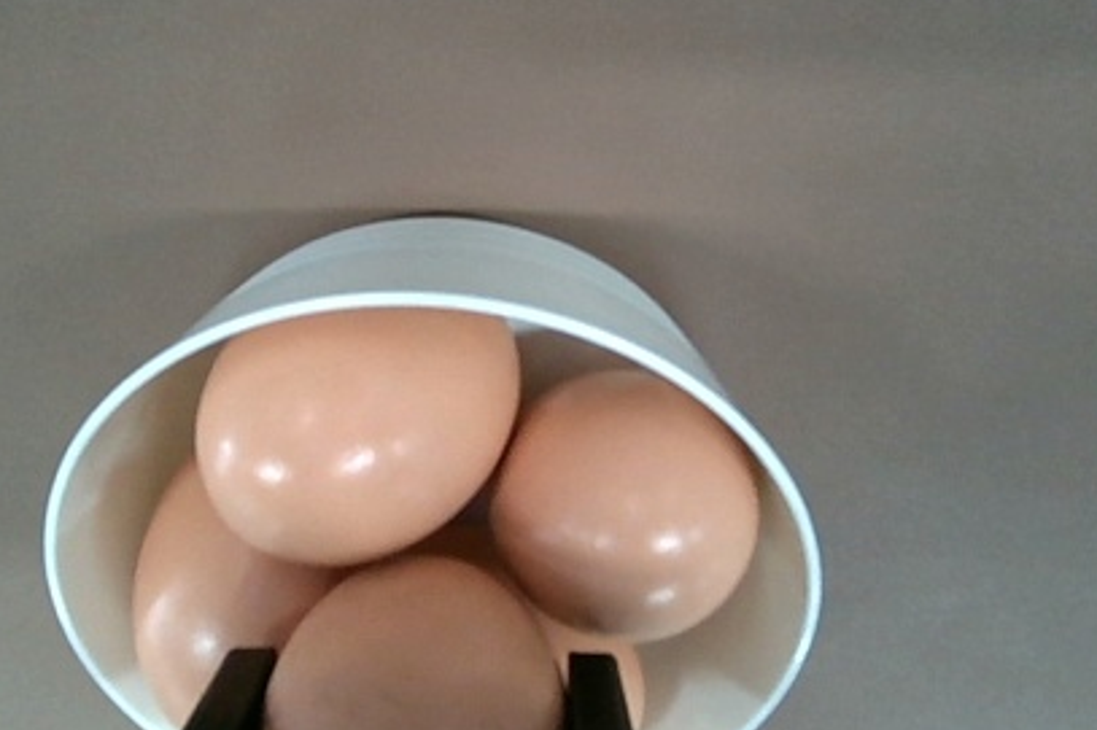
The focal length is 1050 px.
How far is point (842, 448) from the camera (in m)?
0.194
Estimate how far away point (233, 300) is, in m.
0.153
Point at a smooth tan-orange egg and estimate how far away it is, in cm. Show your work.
Location: (623, 513)
Endpoints: (512, 445), (742, 573)
Span in the image = sqrt((742 - 512)^2 + (573 - 445)^2) = 263 px
Physical span ≈ 3.9 cm
Distance from the camera = focal length * physical span / span in the image = 1050 * 3.9 / 263 = 15.6 cm
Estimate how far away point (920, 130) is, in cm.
16.2
